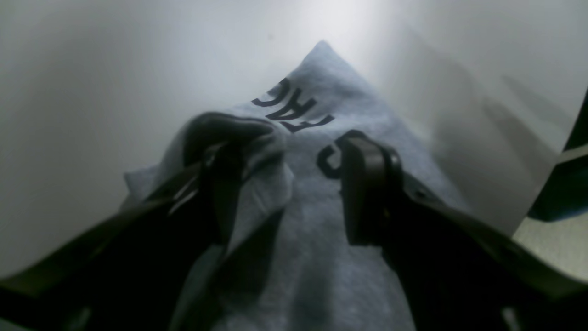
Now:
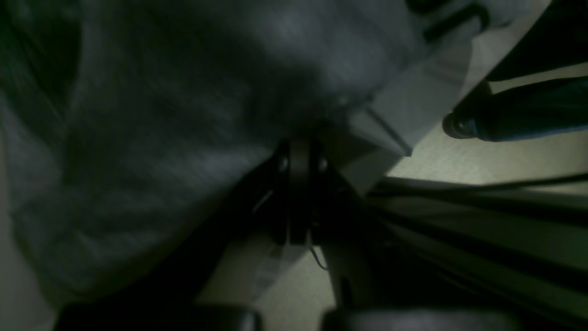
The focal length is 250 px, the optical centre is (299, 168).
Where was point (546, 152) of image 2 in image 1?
out of view
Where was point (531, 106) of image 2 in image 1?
[573, 187]
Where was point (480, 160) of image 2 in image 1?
[535, 241]
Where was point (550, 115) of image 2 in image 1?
out of view
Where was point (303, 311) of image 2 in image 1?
out of view
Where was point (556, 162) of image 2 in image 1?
out of view
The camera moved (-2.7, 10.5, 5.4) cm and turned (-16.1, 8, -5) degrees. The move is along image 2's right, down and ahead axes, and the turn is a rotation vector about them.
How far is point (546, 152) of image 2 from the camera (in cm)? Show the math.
Same point in image 1: out of view, so can't triangulate
Estimated depth ≈ 121.3 cm
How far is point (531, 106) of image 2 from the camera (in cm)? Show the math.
Same point in image 1: (573, 187)
Lens distortion: too large to triangulate
Estimated depth ≈ 83.0 cm
